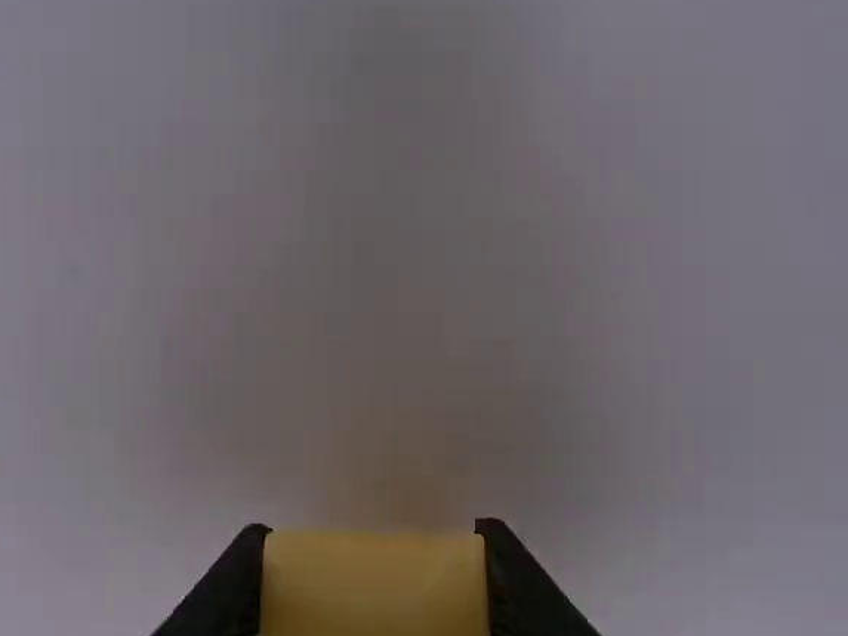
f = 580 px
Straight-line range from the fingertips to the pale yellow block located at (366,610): 1.6 cm.
